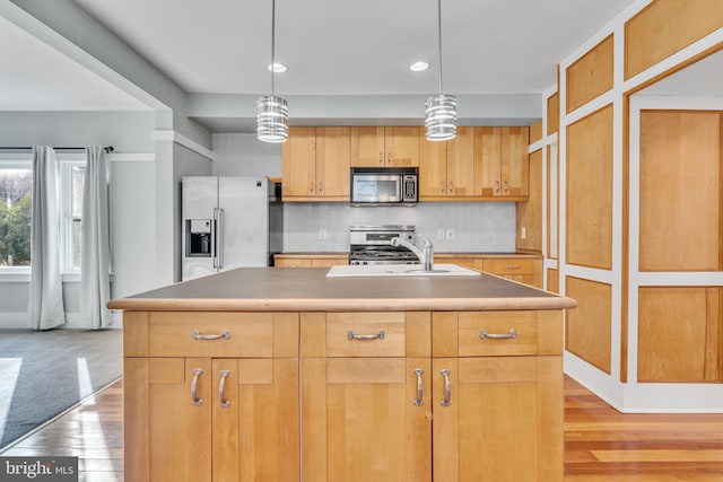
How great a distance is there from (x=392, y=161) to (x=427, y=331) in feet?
10.5

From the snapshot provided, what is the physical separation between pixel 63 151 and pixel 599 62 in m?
5.36

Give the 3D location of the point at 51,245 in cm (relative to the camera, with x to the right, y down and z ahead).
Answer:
(-353, 5, 451)

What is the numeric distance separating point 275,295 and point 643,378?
96.5 inches

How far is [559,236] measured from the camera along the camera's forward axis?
10.8 ft

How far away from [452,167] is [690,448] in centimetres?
303

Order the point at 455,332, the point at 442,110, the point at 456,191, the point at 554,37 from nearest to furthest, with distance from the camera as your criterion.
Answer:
1. the point at 455,332
2. the point at 442,110
3. the point at 554,37
4. the point at 456,191

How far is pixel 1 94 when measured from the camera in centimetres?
411

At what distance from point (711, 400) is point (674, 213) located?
1.20 metres

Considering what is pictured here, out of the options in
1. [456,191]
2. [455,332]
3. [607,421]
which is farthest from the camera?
[456,191]

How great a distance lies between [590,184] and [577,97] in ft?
2.40

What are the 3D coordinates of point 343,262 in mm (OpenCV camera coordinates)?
(-186, 228, 4211)

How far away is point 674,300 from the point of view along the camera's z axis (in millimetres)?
2490

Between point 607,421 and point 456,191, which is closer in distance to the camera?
point 607,421

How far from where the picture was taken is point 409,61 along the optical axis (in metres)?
3.30

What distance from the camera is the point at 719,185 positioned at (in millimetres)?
2547

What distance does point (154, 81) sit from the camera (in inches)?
134

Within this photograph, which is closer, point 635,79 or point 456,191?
point 635,79

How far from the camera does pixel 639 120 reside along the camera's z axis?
251 cm

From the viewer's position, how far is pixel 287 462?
135cm

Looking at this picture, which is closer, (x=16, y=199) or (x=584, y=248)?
(x=584, y=248)

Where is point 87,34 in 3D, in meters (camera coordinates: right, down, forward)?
(-1.78, -1.34, 2.58)

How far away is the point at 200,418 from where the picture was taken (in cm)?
135
